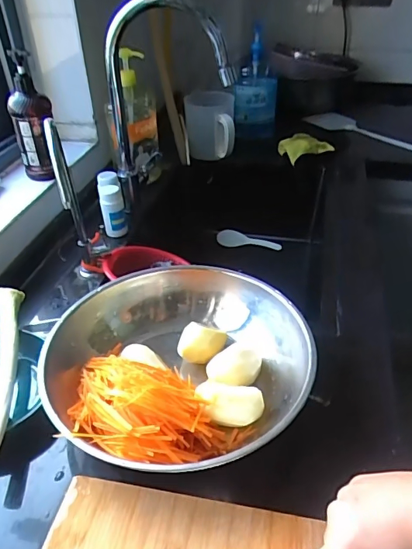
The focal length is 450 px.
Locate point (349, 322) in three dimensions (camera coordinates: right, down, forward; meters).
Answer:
(0.209, 0.071, 0.654)

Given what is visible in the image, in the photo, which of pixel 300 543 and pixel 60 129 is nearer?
pixel 300 543

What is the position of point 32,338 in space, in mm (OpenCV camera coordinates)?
(-229, 85, 594)

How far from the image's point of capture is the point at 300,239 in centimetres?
120.8

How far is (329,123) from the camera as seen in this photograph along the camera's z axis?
1.42 m

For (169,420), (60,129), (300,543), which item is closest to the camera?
(300,543)

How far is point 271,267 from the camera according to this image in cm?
116.0

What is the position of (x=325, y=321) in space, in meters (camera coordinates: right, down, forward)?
(0.174, 0.068, 0.654)

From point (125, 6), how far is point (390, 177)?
0.74 meters

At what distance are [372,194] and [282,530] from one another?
949mm

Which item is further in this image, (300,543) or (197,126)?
(197,126)

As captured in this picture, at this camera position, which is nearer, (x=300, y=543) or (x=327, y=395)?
(x=300, y=543)

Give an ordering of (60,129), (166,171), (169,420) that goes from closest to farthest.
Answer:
(169,420)
(60,129)
(166,171)

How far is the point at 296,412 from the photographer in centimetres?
44.5

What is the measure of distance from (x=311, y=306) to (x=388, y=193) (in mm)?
352

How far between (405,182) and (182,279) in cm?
79.9

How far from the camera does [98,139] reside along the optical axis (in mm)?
1006

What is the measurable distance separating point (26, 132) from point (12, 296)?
0.34 meters

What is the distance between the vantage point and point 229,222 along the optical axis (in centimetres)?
121.6

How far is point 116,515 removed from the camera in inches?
16.49

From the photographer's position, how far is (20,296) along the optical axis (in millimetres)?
642

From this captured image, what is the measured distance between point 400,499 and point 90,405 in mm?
323

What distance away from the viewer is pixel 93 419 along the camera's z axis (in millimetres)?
479
